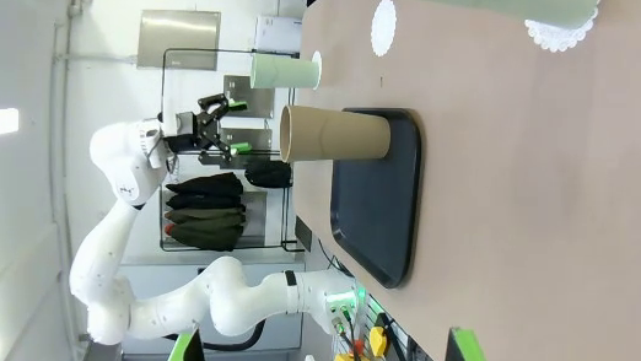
Q: Hey, can you tell me if the brown cup is wider than 3 centimetres?
A: yes
Q: Judging by the image, which way, down or up, should the bare coaster at (382, 27) go to reach the tray at (382, 193)?
A: down
Q: Considering the location of the tray at (382, 193), what displacement along the camera's left/right, up/down and forward/back would the brown cup at (334, 134) need to reach it?
A: 7.9 centimetres to the right, then 8.1 centimetres down, then 6.5 centimetres forward
